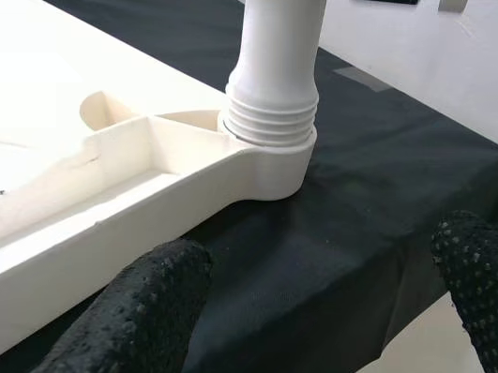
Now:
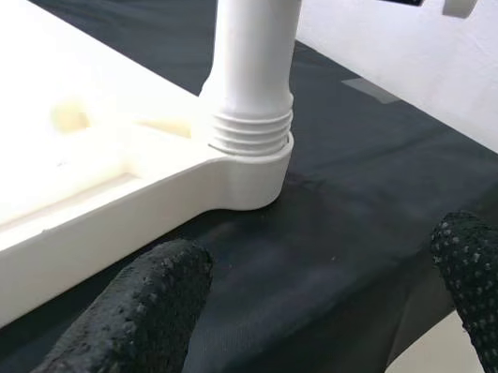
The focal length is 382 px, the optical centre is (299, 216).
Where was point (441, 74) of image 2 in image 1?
[433, 63]
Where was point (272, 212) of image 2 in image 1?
[292, 201]
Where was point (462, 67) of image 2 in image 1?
[454, 56]
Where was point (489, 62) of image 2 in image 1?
[479, 51]
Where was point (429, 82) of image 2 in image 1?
[421, 72]
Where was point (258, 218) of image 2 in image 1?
[282, 208]
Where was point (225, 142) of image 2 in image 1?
[254, 134]
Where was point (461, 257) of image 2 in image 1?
on the gripper
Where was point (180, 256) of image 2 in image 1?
on the gripper
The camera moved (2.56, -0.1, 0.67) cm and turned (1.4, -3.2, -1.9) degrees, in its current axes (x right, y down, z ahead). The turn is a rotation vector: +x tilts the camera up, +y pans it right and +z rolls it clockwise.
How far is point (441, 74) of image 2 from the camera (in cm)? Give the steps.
Same point in image 1: (433, 63)
Lens distortion: small
Corrected for the turn = (433, 63) rotated by (-1.4, 3.2, 1.9) degrees = (461, 75)
Disparity in x = 461 - 441 = 20 px
Pixels from centre = 461 - 299 = 162 px
Depth = (focal length * move right - pixels from centre * move ahead) / disparity = (382 * 2.56 - 162 * 0.67) / 20 = (977.92 - 108.54) / 20 = 869.38 / 20 = 43.5 cm
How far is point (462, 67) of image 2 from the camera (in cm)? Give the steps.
Same point in image 1: (454, 56)
Lens distortion: small
Corrected for the turn = (454, 56) rotated by (-1.4, 3.2, 1.9) degrees = (483, 69)
Disparity in x = 483 - 462 = 21 px
Pixels from centre = 483 - 299 = 184 px
Depth = (focal length * move right - pixels from centre * move ahead) / disparity = (382 * 2.56 - 184 * 0.67) / 21 = (977.92 - 123.28) / 21 = 854.64 / 21 = 40.7 cm
